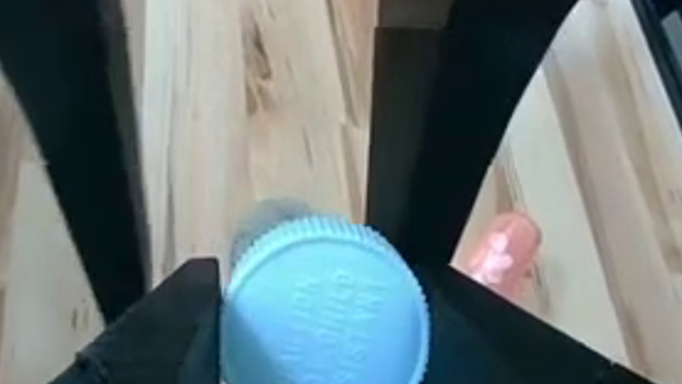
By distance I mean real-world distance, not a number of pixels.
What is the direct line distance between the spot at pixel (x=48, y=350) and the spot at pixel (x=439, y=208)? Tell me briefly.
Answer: About 165 mm, straight-line.
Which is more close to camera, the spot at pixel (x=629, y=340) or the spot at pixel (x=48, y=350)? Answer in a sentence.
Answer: The spot at pixel (x=48, y=350) is closest.
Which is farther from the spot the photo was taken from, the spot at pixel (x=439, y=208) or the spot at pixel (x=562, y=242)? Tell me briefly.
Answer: Probably the spot at pixel (x=562, y=242).
